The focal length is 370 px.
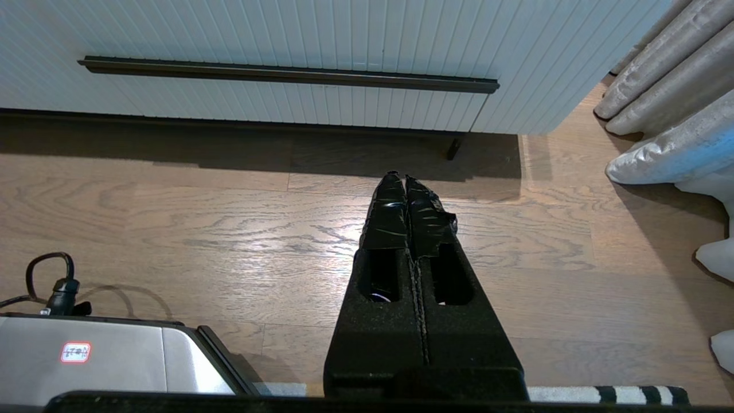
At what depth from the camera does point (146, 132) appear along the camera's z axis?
804mm

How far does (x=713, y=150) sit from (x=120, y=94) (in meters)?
1.003

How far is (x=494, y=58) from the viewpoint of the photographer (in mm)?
499

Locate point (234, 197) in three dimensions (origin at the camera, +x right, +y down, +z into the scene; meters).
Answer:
(-0.274, -0.026, 0.758)

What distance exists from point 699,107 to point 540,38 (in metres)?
0.456

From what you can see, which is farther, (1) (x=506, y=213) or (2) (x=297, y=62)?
(1) (x=506, y=213)

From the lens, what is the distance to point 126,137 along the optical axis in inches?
31.47

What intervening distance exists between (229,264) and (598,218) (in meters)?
0.749

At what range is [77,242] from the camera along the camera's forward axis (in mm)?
721

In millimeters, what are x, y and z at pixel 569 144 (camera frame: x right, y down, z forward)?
(442, -142, 809)

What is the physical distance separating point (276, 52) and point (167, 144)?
430mm

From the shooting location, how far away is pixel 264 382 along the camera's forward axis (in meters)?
0.643

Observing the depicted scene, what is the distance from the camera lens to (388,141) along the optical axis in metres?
0.804

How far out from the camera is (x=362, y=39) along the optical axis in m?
0.477

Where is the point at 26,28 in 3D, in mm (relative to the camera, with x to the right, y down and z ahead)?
(-454, -241, 487)

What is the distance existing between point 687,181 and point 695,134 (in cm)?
17.4

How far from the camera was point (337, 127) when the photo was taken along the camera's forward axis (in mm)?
725

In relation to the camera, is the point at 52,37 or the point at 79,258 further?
the point at 79,258

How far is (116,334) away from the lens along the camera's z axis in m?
0.428

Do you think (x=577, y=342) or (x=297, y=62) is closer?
(x=297, y=62)

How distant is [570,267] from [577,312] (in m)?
0.088
